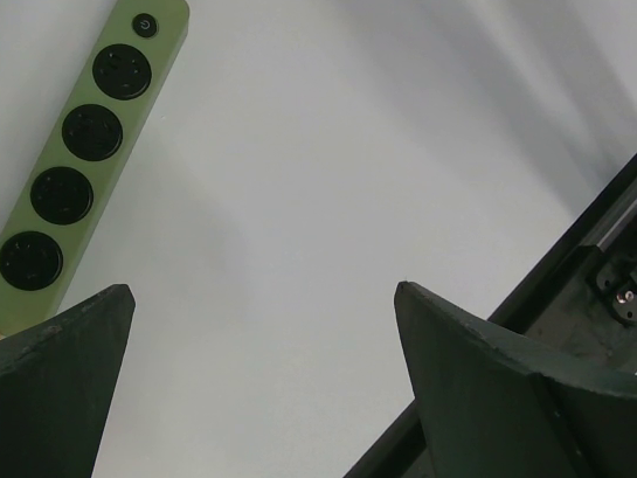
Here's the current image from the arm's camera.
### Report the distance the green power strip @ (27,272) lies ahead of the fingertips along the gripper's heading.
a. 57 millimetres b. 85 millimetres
b

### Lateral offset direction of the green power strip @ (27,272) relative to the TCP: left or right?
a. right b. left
b

